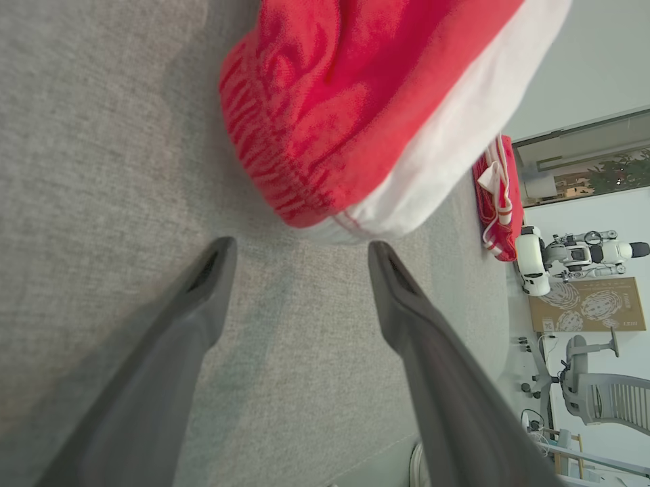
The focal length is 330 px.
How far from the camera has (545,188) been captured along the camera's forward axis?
3.60 meters

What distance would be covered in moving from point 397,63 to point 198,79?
0.06 meters

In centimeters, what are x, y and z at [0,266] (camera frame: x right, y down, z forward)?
(-6.3, 0.5, 5.7)

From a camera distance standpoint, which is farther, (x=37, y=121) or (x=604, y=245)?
(x=604, y=245)

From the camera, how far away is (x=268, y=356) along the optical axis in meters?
0.12

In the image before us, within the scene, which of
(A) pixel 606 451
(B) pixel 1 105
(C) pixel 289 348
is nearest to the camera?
(B) pixel 1 105

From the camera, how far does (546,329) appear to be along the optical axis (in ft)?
10.11

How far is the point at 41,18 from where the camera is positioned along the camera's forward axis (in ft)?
0.20

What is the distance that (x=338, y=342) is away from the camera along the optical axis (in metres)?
0.15

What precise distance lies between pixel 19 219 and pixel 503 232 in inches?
15.80

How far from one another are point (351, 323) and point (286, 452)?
62 mm

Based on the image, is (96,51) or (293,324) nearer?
(96,51)

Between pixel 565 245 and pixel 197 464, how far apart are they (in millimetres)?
3538

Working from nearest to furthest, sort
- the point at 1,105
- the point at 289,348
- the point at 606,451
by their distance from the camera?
1. the point at 1,105
2. the point at 289,348
3. the point at 606,451

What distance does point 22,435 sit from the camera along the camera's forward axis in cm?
6.0

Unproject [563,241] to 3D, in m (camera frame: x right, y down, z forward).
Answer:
(2.040, -0.023, 3.004)

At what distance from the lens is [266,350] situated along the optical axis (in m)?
0.12

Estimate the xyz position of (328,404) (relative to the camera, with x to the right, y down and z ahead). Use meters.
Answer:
(0.001, 0.071, 0.149)

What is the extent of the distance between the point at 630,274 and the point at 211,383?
3.82 metres

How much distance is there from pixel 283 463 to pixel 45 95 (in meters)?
0.14

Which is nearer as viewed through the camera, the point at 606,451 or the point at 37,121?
the point at 37,121

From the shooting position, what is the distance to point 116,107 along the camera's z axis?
7.6 centimetres

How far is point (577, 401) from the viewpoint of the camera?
2572 mm
